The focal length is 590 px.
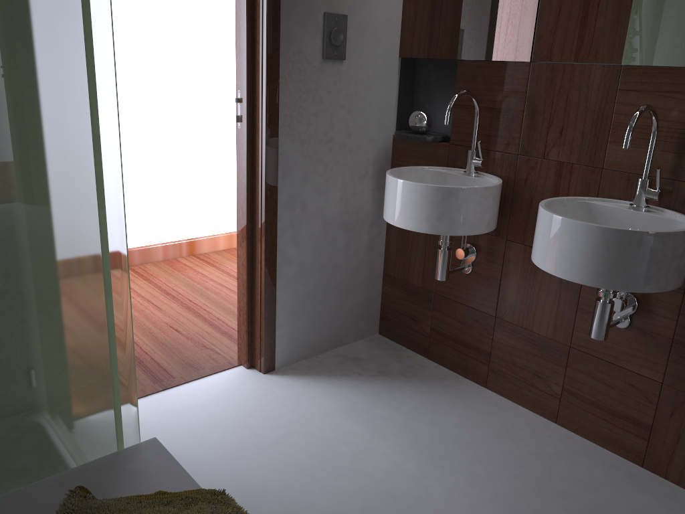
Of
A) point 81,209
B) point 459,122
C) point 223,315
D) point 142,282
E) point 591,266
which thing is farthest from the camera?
point 142,282

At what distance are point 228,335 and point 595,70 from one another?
6.12 feet

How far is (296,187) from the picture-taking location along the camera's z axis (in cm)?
231

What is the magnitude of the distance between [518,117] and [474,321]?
822mm

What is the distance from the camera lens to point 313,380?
2.42m

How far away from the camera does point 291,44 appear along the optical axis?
2126 millimetres

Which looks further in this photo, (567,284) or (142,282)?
(142,282)

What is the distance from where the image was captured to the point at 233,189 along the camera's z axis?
156 inches

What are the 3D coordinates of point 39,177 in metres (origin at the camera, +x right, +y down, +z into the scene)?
(-0.51, -0.14, 1.00)

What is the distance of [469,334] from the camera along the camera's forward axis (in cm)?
244

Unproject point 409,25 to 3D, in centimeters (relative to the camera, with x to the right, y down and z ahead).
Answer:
(27, -94, 241)

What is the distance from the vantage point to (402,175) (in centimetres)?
228

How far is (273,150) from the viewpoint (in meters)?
2.19

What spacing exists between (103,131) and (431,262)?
5.60 feet

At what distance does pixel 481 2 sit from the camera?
7.02ft

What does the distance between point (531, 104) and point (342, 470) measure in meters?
1.39

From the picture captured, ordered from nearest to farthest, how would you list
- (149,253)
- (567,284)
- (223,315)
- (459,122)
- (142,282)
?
1. (567,284)
2. (459,122)
3. (223,315)
4. (142,282)
5. (149,253)

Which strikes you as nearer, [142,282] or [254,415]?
[254,415]

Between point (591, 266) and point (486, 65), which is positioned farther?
point (486, 65)

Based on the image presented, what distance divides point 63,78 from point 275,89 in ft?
3.96

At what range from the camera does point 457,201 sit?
1963mm

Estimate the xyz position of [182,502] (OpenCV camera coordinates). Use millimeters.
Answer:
(-284, 436, 1056)

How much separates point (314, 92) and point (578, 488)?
5.38 feet
